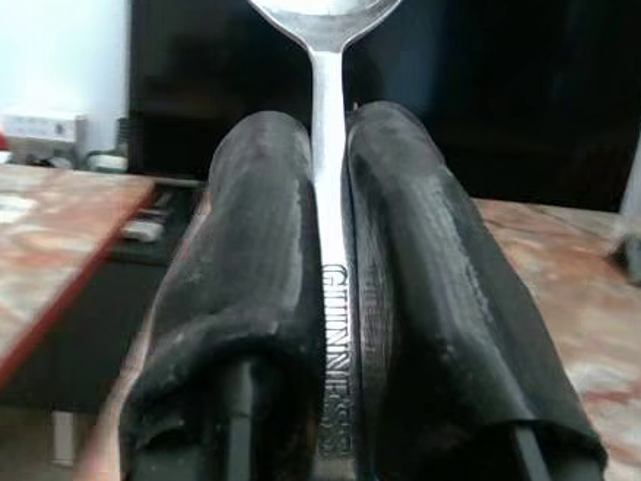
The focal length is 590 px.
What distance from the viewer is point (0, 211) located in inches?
25.37

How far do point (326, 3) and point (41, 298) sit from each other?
0.433m

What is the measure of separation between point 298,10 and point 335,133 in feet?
0.105

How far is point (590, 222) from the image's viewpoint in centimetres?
86.0

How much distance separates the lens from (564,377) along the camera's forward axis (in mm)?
70

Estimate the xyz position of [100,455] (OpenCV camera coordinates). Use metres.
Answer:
(-0.115, 0.111, 0.305)

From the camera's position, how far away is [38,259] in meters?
0.535

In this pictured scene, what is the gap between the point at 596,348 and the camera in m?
0.483

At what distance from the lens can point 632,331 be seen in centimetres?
52.4

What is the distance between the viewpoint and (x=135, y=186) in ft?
2.638

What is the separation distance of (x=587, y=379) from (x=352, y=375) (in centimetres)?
41.8

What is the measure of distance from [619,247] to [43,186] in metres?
0.728

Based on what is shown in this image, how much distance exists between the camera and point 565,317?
53.1 cm

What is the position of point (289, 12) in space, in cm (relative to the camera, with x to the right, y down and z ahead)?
(-0.6, -4.5, 11.3)

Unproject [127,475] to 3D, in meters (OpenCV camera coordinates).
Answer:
(-0.022, 0.027, 0.067)

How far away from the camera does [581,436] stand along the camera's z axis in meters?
0.067
